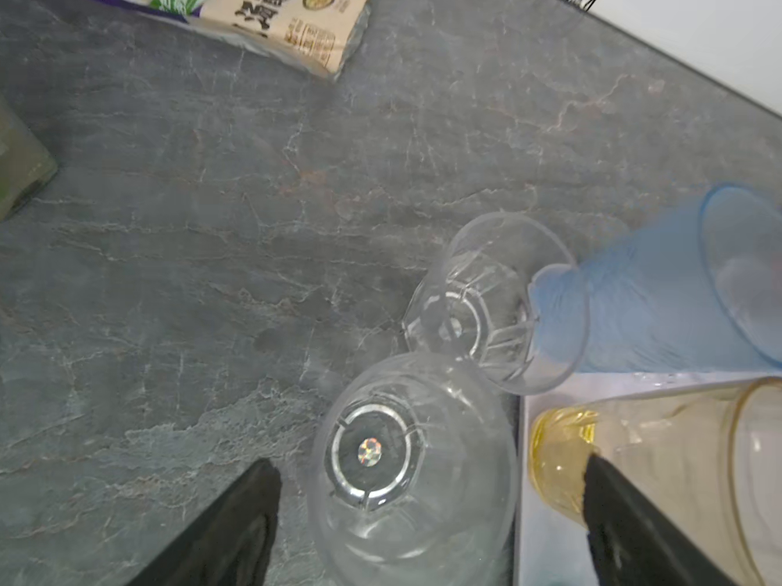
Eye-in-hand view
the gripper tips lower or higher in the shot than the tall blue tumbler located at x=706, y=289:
lower
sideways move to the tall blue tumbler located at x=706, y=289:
right 11.2 cm
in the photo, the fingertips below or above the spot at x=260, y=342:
below
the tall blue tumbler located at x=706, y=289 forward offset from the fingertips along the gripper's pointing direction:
7.4 cm
